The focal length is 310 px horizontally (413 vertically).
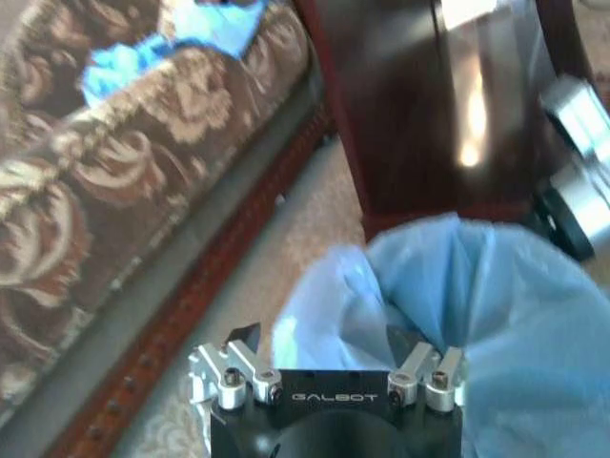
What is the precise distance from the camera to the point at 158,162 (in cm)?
60.5

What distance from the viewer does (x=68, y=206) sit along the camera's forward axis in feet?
1.613

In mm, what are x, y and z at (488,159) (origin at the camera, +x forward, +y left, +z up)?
(547, -317, 96)

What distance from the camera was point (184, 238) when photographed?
2.390ft

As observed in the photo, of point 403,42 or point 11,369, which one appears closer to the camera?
point 11,369

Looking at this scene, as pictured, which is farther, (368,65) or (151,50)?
(151,50)

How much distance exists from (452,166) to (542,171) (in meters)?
0.140

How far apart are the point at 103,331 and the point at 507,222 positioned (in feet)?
2.514

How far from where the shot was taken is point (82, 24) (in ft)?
3.591

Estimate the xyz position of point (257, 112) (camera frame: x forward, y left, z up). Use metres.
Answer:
(0.824, 0.138, 0.239)

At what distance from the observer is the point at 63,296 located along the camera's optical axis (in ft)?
1.539

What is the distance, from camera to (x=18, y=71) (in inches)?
36.90

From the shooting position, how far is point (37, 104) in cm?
94.0

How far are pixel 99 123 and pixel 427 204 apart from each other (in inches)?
25.11

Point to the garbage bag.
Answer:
(496, 323)

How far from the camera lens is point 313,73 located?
1205 millimetres

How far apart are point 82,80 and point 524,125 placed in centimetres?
124.7

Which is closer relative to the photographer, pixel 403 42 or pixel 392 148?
pixel 403 42
